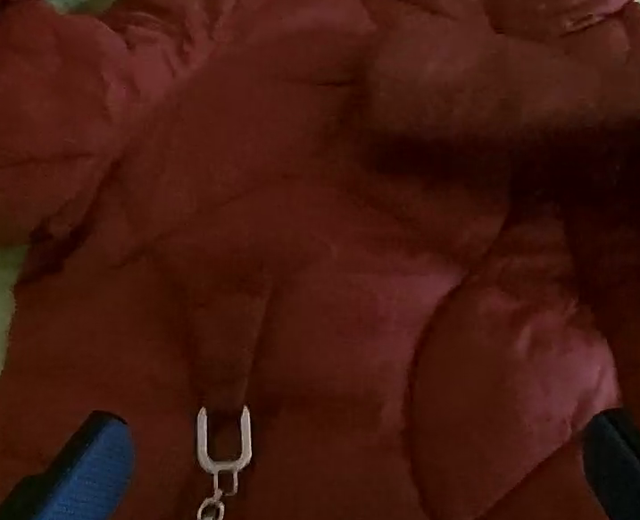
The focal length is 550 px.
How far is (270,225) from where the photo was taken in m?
0.214

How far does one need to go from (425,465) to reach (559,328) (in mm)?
78

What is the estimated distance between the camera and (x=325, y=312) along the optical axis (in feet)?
0.637

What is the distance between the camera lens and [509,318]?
0.201 m

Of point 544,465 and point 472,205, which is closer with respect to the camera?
point 544,465

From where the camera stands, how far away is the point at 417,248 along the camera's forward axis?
8.44 inches

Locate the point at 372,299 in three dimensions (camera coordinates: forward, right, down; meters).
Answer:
(0.198, 0.019, 0.014)

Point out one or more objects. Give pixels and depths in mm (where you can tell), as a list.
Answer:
- dark red quilted jacket (315, 181)
- white clip (221, 449): 170 mm

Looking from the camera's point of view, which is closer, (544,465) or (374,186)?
(544,465)

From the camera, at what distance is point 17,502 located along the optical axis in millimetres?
72

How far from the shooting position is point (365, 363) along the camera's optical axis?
0.610ft

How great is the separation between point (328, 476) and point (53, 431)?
93 mm

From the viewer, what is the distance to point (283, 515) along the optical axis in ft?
0.519

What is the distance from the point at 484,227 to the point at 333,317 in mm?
79

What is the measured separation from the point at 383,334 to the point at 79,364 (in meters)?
0.108

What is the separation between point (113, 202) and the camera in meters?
0.223

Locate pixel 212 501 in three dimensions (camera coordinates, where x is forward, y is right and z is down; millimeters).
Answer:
(161, -34, 76)
